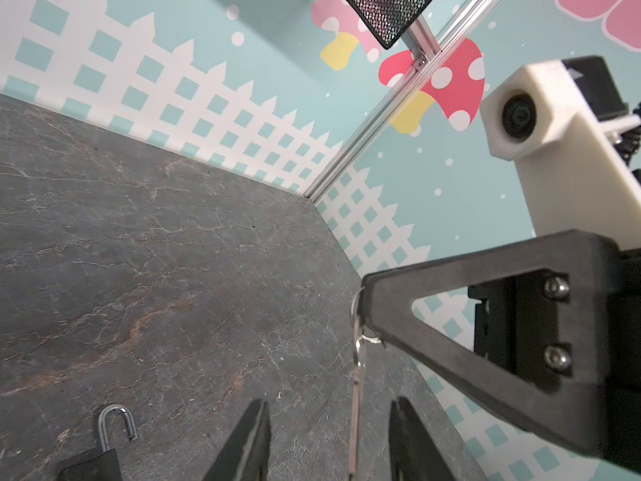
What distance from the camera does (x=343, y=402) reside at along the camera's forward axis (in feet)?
1.502

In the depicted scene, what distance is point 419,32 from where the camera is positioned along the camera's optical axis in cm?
66.2

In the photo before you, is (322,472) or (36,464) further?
(322,472)

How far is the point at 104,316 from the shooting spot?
31.0 centimetres

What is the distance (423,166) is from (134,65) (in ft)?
1.891

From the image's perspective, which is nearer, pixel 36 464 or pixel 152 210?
pixel 36 464

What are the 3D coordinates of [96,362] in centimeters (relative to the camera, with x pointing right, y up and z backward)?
(-18.2, -9.2, -28.1)

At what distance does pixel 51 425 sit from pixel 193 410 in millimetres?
104

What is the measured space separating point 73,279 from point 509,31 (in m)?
0.835

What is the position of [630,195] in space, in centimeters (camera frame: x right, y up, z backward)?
(11.7, 1.6, -12.3)

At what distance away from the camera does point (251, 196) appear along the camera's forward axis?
0.654 m

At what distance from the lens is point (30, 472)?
0.715 ft

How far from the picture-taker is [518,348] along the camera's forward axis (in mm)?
123

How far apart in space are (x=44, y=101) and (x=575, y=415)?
61.3 cm

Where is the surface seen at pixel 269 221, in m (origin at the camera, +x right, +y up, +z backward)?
(-0.095, 0.035, -0.638)

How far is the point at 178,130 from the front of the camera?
588 millimetres

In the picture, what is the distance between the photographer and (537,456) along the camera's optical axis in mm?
591

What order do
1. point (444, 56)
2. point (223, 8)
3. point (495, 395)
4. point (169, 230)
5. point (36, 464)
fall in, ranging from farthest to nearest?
point (444, 56)
point (223, 8)
point (169, 230)
point (36, 464)
point (495, 395)

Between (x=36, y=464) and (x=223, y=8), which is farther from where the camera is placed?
(x=223, y=8)

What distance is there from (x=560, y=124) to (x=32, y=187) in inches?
17.21

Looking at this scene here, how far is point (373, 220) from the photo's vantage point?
0.815 metres

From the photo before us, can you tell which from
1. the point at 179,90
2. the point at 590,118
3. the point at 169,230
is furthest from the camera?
the point at 179,90

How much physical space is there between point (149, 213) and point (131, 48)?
22.3 centimetres
